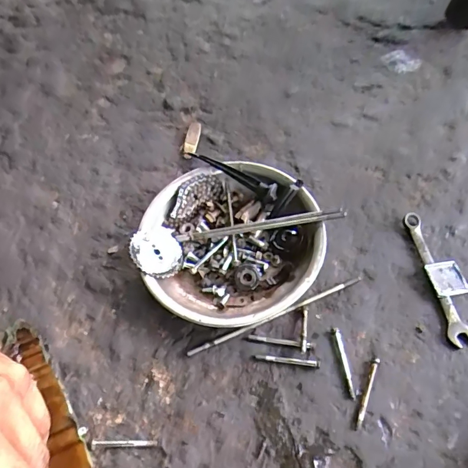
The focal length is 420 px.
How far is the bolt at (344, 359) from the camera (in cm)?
41.9
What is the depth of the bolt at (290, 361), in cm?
42.1
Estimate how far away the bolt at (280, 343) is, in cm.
43.2
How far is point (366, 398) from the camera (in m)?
0.40
